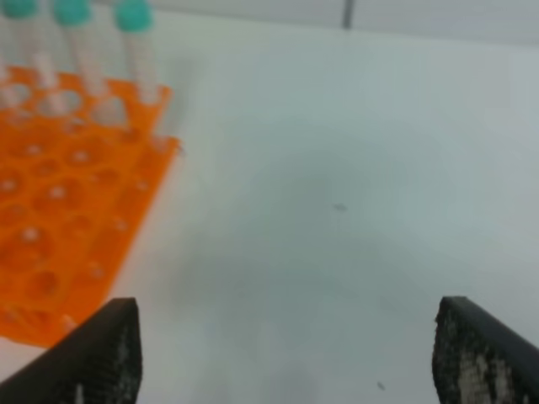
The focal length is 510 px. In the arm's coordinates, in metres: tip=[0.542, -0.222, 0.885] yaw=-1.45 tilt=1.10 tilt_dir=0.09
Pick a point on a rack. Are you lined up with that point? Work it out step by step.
Rack: at (50, 226)
Where the gripper would land if lowered straight down: below the picture
Error right in the picture ≈ -0.114 m
Error up in the picture ≈ 0.116 m
Picture right, in the arm's axes = (cos(yaw), sin(yaw)) = (cos(-1.45), sin(-1.45)) = (0.121, -0.993)
Picture up, in the arm's axes = (-sin(yaw), cos(yaw)) = (0.993, 0.121)
Move = error right · picture right + error up · picture up = -0.114 · (0.121, -0.993) + 0.116 · (0.993, 0.121) = (0.101, 0.127) m
Goal = tip + move = (0.542, -0.222) + (0.101, 0.127) = (0.643, -0.095) m
Length of the move = √(0.101² + 0.127²) = 0.162 m
Lined up (within 0.02 m)? 0.162 ≥ 0.02, so no
